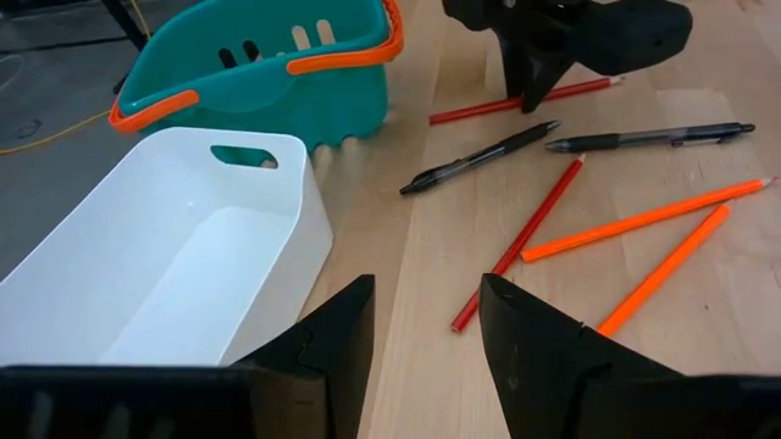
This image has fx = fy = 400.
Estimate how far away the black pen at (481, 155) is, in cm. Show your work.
Real size ≈ 14.4 cm
Edge pixels: (401, 191), (560, 121)
Size in pixels = √((560 - 401)² + (191 - 121)²) = 174 px
Distance from the camera = focal length · real size / size in pixels = 400 · 14.4 / 174 = 33.1 cm
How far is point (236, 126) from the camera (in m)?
0.301
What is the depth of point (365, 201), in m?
0.314
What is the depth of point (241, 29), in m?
0.387
